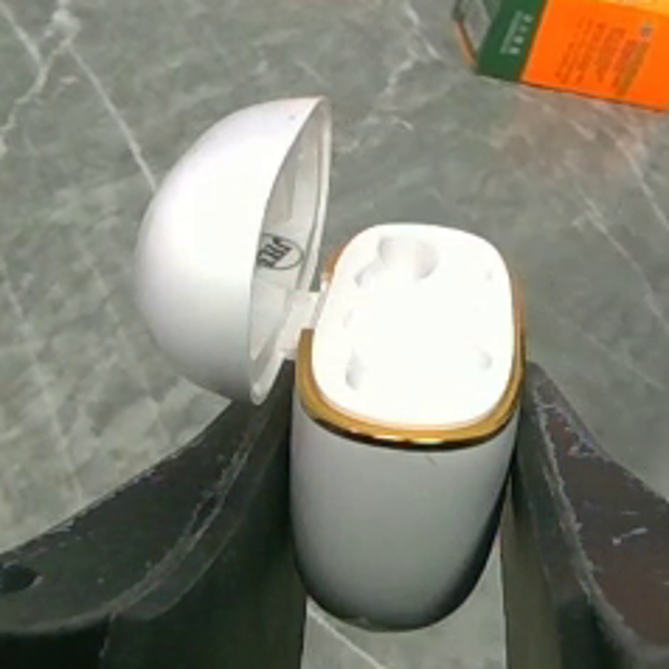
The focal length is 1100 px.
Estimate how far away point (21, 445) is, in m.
0.370
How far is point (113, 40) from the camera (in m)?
0.568
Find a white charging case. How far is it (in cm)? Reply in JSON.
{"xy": [411, 344], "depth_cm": 11.3}
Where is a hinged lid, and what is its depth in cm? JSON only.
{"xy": [229, 237], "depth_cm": 10.3}
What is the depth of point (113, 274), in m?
0.445
